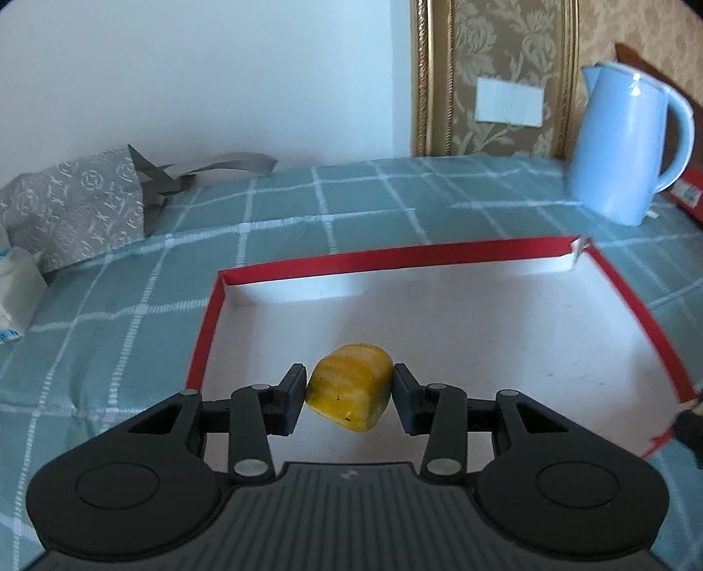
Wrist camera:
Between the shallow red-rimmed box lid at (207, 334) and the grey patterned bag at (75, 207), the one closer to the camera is the shallow red-rimmed box lid.
